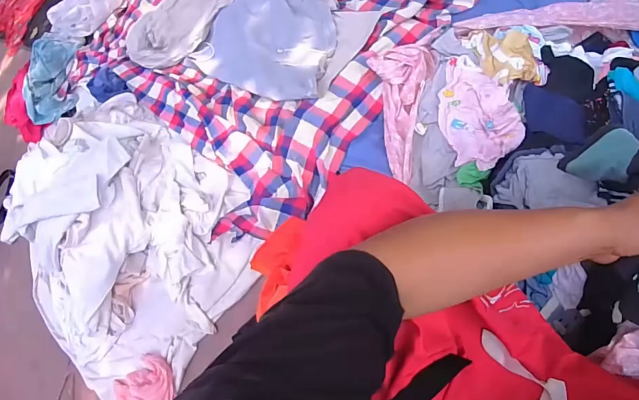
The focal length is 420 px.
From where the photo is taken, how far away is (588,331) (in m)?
0.661

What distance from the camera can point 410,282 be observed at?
351 mm

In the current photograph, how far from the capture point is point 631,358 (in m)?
0.505

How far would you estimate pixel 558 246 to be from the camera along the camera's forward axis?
34.0cm

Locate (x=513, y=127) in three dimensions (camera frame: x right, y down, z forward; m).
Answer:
(0.419, -0.167, 0.845)

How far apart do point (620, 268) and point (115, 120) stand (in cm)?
132.5

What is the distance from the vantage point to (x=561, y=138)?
75.0 cm

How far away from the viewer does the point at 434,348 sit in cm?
44.0

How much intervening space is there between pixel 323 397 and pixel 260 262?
2.589 feet

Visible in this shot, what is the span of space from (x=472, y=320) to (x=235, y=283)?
27.48 inches

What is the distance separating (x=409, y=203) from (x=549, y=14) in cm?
81.0

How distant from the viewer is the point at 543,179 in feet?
2.381

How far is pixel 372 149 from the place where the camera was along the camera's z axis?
101.6 cm

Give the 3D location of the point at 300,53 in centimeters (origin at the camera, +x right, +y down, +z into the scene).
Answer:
(-6.0, -41.7, 115.7)

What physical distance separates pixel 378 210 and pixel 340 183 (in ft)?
0.231

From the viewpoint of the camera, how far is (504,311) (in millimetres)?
543

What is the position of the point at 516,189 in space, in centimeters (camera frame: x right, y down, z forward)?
(39.1, -2.7, 77.7)
